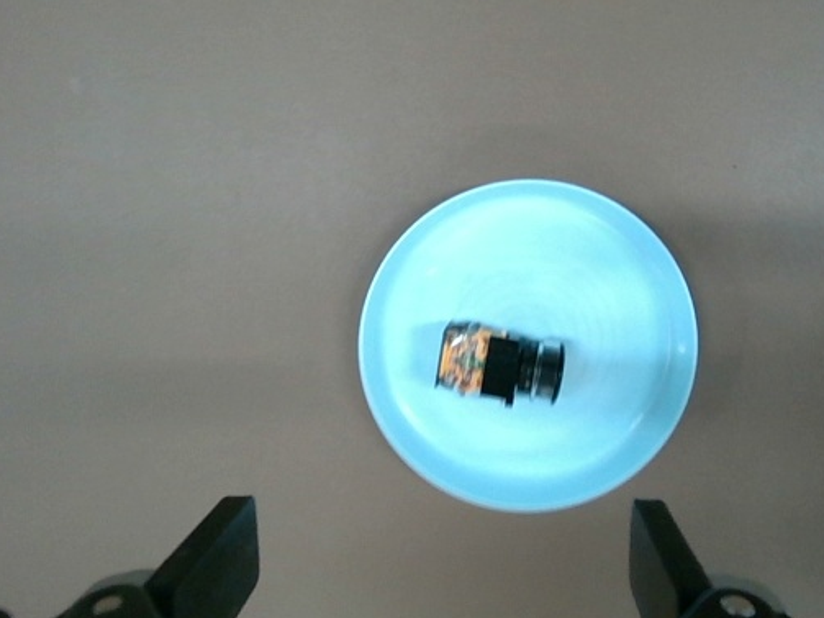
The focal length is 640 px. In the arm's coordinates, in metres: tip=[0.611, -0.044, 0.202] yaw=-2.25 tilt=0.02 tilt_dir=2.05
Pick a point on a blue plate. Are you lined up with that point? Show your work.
Blue plate: pixel (531, 258)
Spot straight below the gripper: (467, 374)
Gap right in the image ≈ 0.036 m
Gap up in the image ≈ 0.060 m
Image right, in the arm's axes = (cos(yaw), sin(yaw)) = (cos(-2.25), sin(-2.25)) = (-0.628, -0.778)
Image up, in the arm's axes = (-sin(yaw), cos(yaw)) = (0.778, -0.628)
Move = gap right · image right + gap up · image up = 0.036 · (-0.628, -0.778) + 0.060 · (0.778, -0.628) = (0.024, -0.066) m
New position = tip + move = (0.611, -0.044) + (0.024, -0.066) = (0.635, -0.110) m
Distance to move = √(0.024² + (-0.066)²) = 0.070 m
Lined up (within 0.02 m)? 0.070 ≥ 0.02, so no
